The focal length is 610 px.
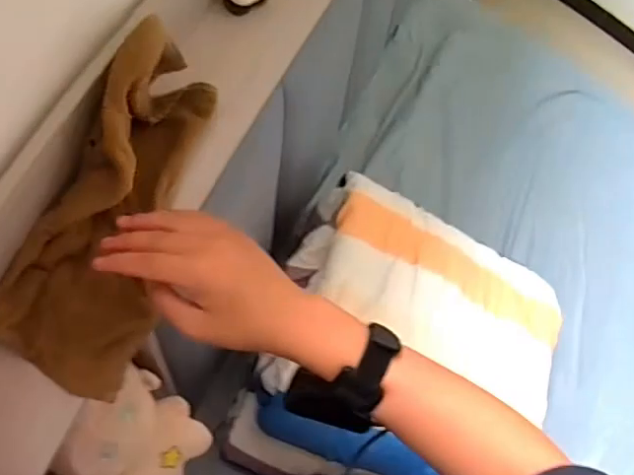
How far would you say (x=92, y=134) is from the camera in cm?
48.9

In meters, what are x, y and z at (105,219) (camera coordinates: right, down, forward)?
(-0.177, -0.018, 0.493)

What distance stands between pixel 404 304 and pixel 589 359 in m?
0.605

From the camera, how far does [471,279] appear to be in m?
0.859

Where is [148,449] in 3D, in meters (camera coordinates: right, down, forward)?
(-0.180, 0.228, 0.608)

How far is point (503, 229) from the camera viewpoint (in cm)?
121.3

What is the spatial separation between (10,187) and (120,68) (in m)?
0.129

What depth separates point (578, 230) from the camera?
127.6 centimetres

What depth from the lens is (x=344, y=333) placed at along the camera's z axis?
1.328 ft

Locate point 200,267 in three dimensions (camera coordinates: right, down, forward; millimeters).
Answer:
(-76, 20, 395)

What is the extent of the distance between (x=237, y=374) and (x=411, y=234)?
0.328m

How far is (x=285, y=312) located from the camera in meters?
0.398

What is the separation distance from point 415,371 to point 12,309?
0.310m

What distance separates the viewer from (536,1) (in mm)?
2094

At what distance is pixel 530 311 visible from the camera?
2.863ft

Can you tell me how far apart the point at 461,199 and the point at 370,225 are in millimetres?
445

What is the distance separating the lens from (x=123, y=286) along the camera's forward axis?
48.0 centimetres
